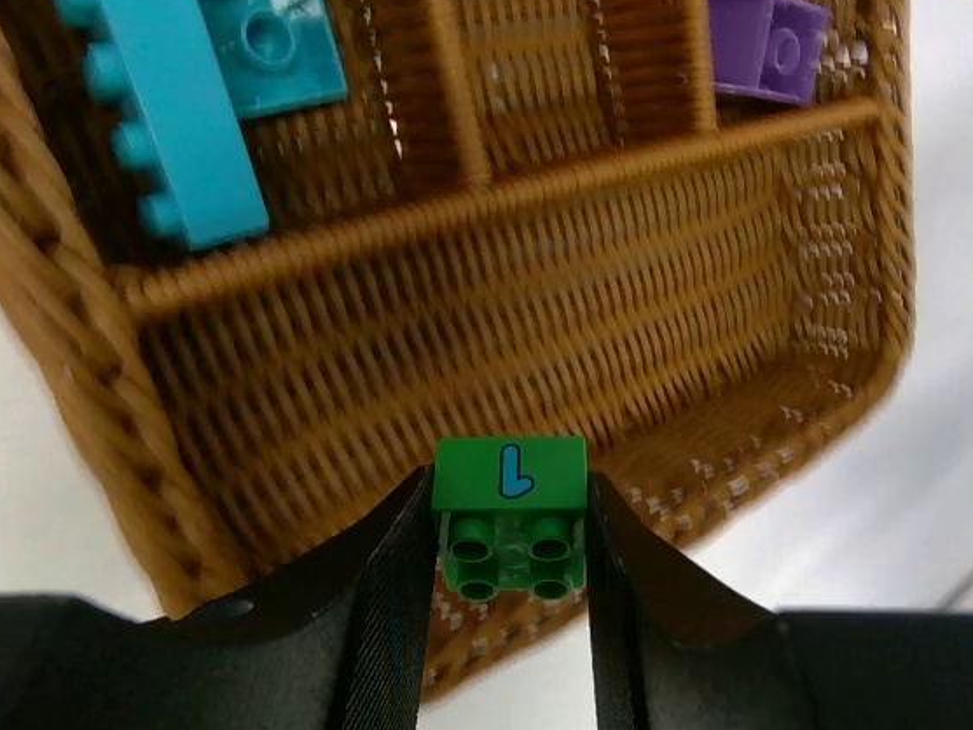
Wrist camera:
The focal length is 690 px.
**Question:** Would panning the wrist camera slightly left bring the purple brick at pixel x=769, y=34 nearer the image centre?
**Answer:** No.

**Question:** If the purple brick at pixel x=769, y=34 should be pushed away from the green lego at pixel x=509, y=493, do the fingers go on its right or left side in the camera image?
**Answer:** Left.

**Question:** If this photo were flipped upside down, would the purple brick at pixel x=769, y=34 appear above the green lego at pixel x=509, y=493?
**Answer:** No.

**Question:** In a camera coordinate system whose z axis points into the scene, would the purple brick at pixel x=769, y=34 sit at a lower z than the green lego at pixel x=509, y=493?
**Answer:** No.

